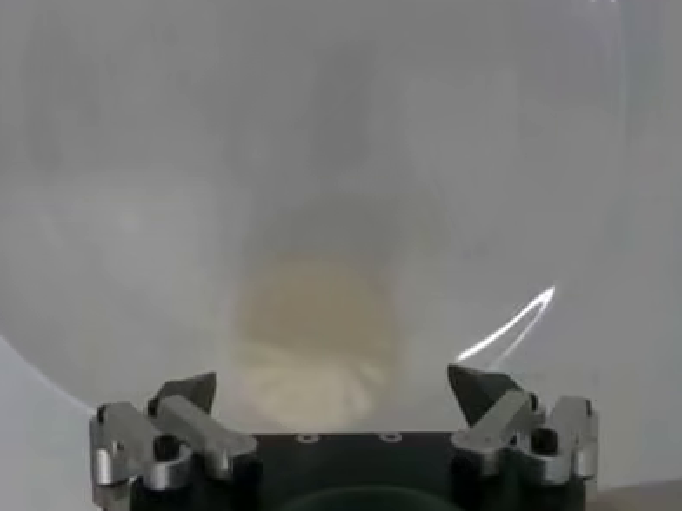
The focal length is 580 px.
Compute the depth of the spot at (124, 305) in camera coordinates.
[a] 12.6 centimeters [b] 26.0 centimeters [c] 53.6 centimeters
[b]
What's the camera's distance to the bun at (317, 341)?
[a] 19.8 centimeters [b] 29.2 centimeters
[b]
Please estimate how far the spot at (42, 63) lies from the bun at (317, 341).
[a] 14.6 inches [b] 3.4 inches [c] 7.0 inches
[c]
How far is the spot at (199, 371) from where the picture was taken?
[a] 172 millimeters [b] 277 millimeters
[b]
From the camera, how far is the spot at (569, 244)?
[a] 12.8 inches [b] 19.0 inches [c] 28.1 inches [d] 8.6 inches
[a]
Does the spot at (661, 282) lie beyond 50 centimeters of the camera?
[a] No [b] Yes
[a]
